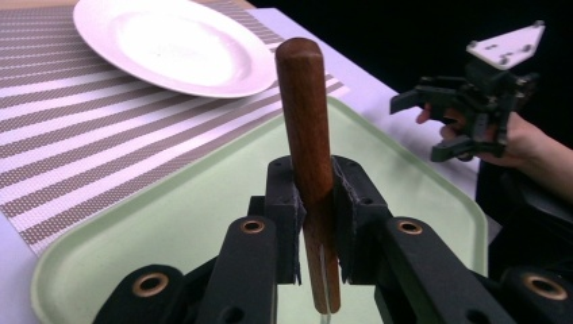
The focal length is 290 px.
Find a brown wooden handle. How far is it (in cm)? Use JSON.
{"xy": [299, 56], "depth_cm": 6.8}
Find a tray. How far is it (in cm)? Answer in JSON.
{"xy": [164, 227], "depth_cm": 20.3}
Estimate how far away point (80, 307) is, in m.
0.155
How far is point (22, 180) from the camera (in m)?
0.190
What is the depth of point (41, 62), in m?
0.262
